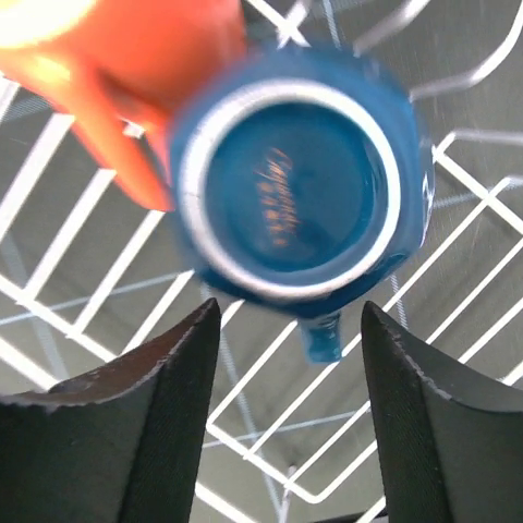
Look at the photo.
Which side of the gripper jaws is the orange mug at column 111, row 60 on in the image, right or left?

left

which direction does the blue mug at column 302, row 153 need to be dragged to reach the orange mug at column 111, row 60, right or left?

left

In the image, should the orange mug at column 111, row 60 move up or down to reach the blue mug at column 302, row 153?

down

Can you tell me whether moving the gripper 14 millimetres forward would bring its fingertips beyond the orange mug at column 111, row 60? Yes or no?

No.

